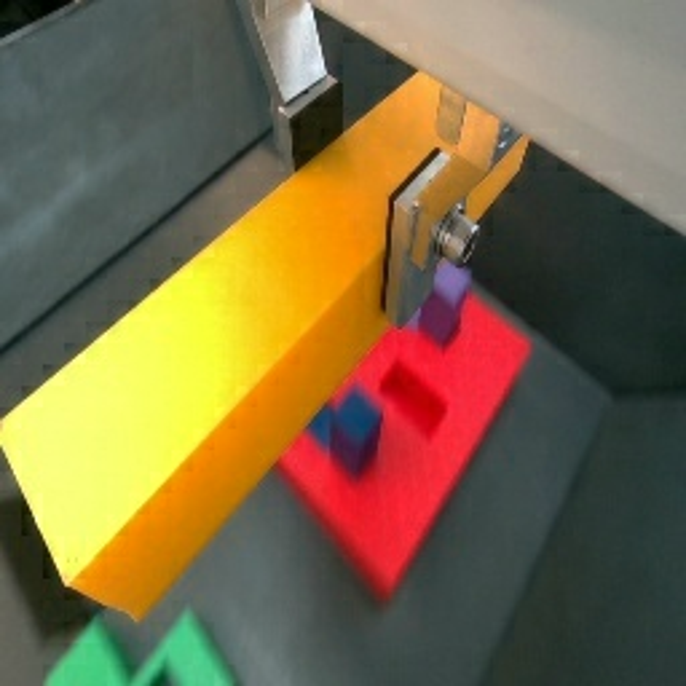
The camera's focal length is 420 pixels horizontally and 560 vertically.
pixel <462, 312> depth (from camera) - 43 centimetres
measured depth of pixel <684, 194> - 6 centimetres
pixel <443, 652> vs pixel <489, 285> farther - pixel <489, 285>
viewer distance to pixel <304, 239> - 13 centimetres
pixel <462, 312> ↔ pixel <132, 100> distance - 46 centimetres
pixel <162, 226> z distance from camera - 56 centimetres
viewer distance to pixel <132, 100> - 54 centimetres
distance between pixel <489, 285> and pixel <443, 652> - 31 centimetres
